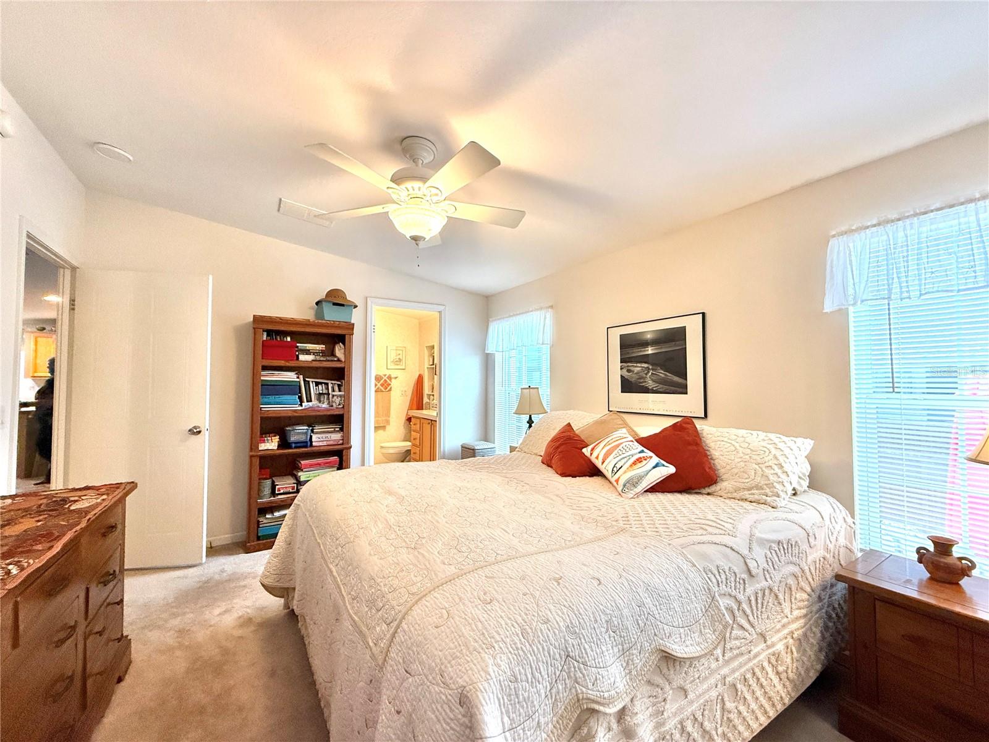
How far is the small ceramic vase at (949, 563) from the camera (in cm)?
146.4
